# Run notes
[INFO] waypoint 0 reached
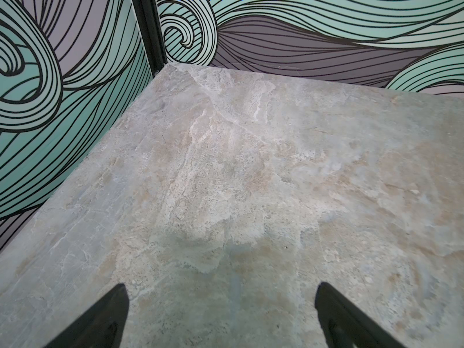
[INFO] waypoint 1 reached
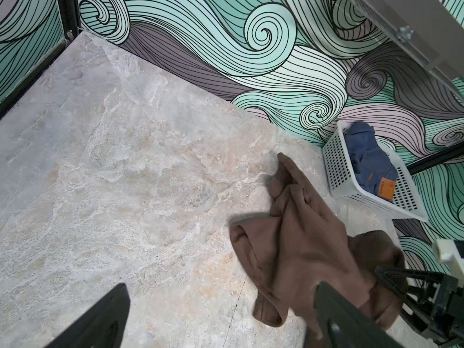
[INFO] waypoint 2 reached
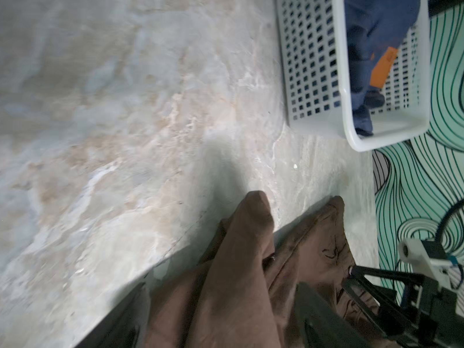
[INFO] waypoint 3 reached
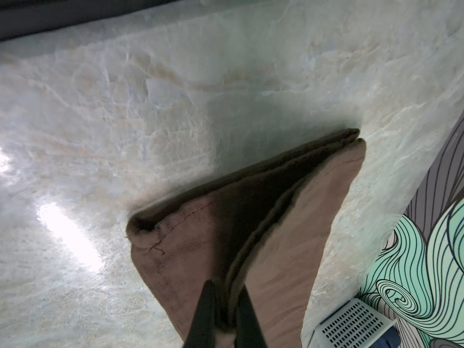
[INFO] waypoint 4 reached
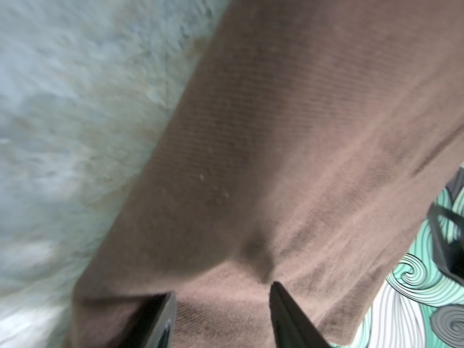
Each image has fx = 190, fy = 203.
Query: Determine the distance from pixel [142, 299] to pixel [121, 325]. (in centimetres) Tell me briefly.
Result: 1.2 centimeters or so.
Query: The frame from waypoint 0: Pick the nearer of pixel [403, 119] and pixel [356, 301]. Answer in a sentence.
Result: Pixel [356, 301] is nearer.
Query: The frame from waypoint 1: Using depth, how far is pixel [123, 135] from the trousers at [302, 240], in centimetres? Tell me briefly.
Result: Around 41.7 centimeters, point to point.
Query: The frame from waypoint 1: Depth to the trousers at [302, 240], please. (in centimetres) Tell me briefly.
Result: Estimated at 38.8 centimeters.
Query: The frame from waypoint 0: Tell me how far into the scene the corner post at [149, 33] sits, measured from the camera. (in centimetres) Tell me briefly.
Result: About 38.0 centimeters from the camera.
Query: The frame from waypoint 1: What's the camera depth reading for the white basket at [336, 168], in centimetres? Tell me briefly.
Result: 63.8 centimeters.
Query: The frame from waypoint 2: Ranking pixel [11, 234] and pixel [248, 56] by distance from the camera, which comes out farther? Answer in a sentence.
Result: It would be pixel [248, 56].
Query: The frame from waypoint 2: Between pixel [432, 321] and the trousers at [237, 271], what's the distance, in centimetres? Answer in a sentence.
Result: I get 25.2 centimeters.
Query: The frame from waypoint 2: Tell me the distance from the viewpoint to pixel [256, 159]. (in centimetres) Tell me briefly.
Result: 28.0 centimeters or so.
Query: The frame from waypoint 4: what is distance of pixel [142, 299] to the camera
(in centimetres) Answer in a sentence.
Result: It's about 7.3 centimeters away.
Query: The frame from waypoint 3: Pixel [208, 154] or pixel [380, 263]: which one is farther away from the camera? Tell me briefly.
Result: Pixel [380, 263], I'd say.
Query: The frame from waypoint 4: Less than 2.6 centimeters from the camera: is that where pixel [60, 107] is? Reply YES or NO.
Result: NO
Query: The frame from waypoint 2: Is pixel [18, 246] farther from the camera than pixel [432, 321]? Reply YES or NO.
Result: NO
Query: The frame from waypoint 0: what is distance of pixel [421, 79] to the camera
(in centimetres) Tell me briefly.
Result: Looks like 36.2 centimeters.
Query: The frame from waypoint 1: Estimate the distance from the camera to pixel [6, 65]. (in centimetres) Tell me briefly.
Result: Depth: 35.1 centimeters.
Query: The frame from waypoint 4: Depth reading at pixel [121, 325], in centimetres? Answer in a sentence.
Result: The camera is 7.2 centimeters from pixel [121, 325].
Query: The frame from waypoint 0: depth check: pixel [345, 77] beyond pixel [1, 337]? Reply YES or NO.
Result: YES
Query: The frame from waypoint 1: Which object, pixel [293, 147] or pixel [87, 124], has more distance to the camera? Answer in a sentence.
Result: Pixel [293, 147] is farther.
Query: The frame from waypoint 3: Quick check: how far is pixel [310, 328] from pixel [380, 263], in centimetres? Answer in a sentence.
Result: That's roughly 28.0 centimeters.
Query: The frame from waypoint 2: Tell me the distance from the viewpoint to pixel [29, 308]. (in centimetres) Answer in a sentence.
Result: Its depth is about 13.8 centimeters.
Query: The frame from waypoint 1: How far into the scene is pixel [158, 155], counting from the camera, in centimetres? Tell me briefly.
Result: 41.7 centimeters, roughly.
